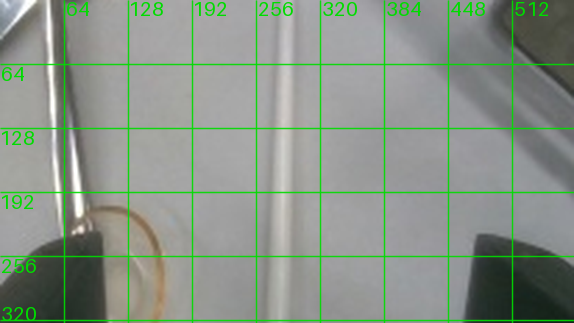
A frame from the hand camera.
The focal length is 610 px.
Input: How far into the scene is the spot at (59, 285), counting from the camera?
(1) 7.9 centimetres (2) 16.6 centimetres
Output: 1
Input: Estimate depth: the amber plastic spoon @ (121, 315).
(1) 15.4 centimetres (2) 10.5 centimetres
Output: 1
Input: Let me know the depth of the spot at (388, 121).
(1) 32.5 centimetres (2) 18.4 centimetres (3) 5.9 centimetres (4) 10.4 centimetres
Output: 2
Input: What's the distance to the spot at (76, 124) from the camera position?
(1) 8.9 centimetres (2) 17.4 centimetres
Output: 2
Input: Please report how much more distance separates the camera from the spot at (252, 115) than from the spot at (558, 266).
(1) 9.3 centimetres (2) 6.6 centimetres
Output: 1
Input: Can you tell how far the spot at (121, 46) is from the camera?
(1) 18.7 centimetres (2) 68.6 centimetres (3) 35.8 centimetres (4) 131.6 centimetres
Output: 1
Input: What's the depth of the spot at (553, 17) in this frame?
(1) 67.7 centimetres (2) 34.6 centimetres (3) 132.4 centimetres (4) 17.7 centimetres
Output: 4
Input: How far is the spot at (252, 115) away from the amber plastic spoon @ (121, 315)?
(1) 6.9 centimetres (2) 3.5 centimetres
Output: 1
